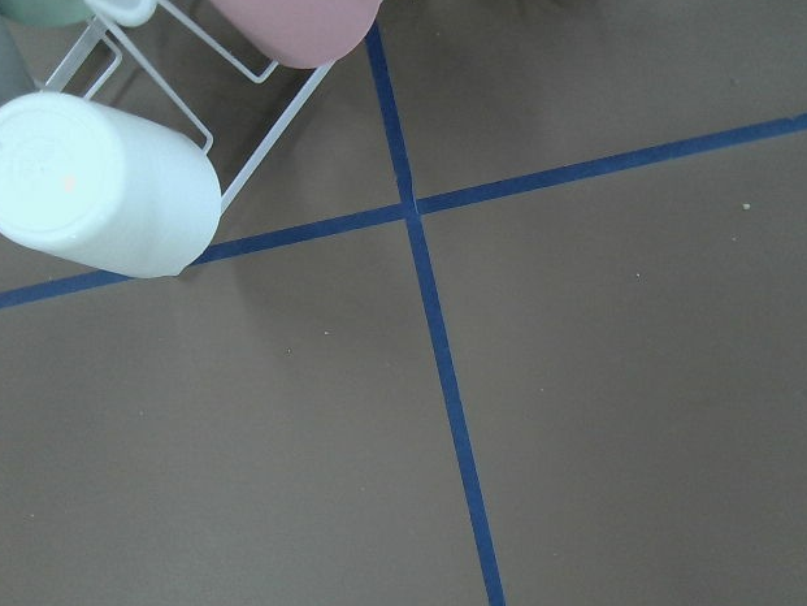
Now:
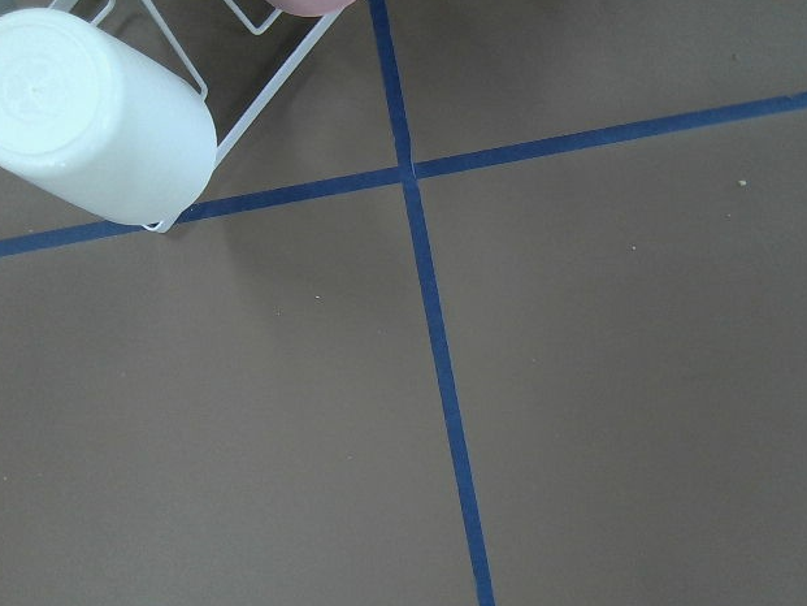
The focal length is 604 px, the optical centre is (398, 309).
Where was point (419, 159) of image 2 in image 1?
[421, 195]
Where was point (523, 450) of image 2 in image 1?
[533, 479]
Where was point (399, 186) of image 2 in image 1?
[402, 222]
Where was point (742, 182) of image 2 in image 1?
[746, 206]
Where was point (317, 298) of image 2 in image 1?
[326, 335]
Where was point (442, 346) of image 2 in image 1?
[450, 378]
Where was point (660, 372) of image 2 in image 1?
[669, 398]
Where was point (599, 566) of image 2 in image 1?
[614, 592]
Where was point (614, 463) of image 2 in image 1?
[625, 490]
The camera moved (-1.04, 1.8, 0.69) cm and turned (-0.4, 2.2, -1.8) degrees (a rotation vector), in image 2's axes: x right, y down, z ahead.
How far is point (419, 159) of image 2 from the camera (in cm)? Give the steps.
In image 1: (421, 195)
Lens distortion: small
Without the rotation = (421, 195) rotated by (0.4, -2.2, 1.8) degrees = (401, 191)
Parallax in y = 191 - 159 = 32 px
Pixels from centre = 191 - 309 = -118 px
Depth = (focal length * move down - pixels from centre * move ahead) / parallax = (604 * 1.8 - (-118) * 0.69) / 32 = (1087.2 - (-81.42)) / 32 = 1168.62 / 32 = 36.5 cm
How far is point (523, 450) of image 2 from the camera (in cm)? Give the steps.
In image 1: (533, 479)
Lens distortion: small
Without the rotation = (533, 479) rotated by (0.4, -2.2, 1.8) degrees = (503, 477)
Parallax in y = 477 - 450 = 27 px
Pixels from centre = 477 - 309 = 168 px
Depth = (focal length * move down - pixels from centre * move ahead) / parallax = (604 * 1.8 - 168 * 0.69) / 27 = (1087.2 - 115.92) / 27 = 971.28 / 27 = 36.0 cm
